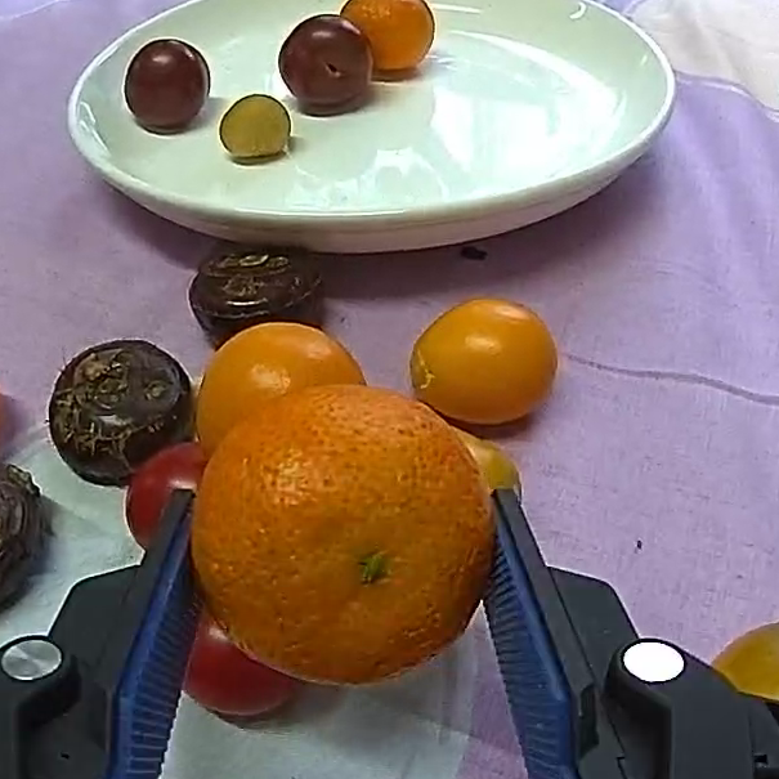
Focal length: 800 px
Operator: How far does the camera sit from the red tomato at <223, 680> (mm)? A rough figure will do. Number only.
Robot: 147
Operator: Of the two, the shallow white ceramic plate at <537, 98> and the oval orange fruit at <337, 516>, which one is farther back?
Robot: shallow white ceramic plate
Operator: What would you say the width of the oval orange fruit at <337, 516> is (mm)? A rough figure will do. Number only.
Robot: 40
